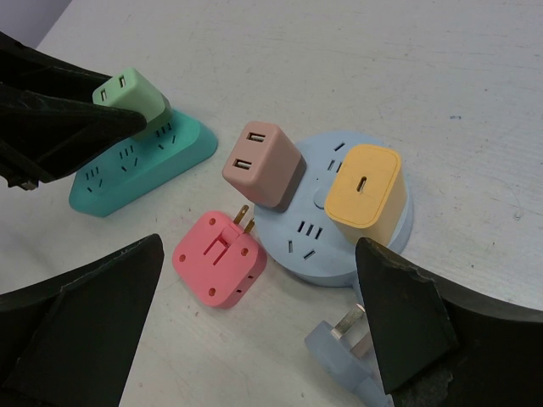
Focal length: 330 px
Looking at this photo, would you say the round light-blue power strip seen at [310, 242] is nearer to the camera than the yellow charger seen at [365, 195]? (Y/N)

N.

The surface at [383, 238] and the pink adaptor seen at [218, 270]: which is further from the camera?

pink adaptor seen at [218, 270]

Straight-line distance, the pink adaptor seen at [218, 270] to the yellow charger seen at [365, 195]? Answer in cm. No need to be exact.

13

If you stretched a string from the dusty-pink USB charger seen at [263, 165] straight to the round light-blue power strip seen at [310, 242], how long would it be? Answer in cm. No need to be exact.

6

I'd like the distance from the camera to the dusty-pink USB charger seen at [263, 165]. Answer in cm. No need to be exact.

18

